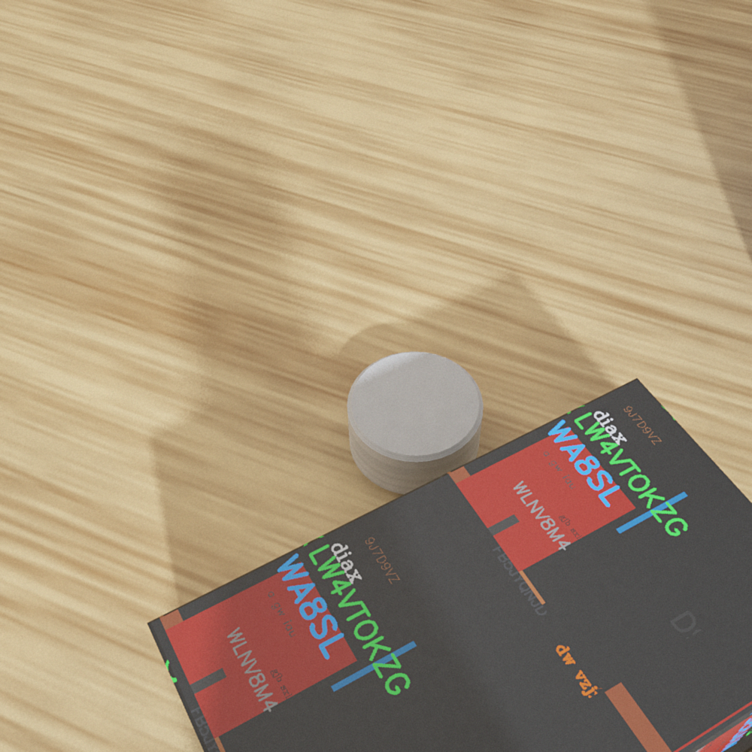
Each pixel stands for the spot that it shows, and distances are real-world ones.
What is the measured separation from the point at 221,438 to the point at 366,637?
0.123 metres

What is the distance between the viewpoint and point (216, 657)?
192 millimetres

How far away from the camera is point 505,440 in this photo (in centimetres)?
30.2

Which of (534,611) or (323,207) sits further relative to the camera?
(323,207)

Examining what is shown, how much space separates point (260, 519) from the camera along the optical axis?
0.286 metres

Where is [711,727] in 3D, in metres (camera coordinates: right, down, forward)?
(0.062, 0.065, 0.182)

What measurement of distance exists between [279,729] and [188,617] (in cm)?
3.0

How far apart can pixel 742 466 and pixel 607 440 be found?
9.4 centimetres

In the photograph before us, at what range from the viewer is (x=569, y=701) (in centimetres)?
18.5

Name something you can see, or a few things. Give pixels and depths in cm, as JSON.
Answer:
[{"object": "cylinder", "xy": [413, 419], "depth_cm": 28.1}]

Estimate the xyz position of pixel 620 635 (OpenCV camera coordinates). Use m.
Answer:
(0.048, 0.051, 0.193)

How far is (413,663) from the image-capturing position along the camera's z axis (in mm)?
190

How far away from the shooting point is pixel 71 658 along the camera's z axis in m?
0.262

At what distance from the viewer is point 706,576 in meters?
0.200

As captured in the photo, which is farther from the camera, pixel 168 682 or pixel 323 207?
pixel 323 207

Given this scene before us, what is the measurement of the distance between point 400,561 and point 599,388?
133mm

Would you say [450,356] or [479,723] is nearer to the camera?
[479,723]

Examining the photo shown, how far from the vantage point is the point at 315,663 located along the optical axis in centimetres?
19.1
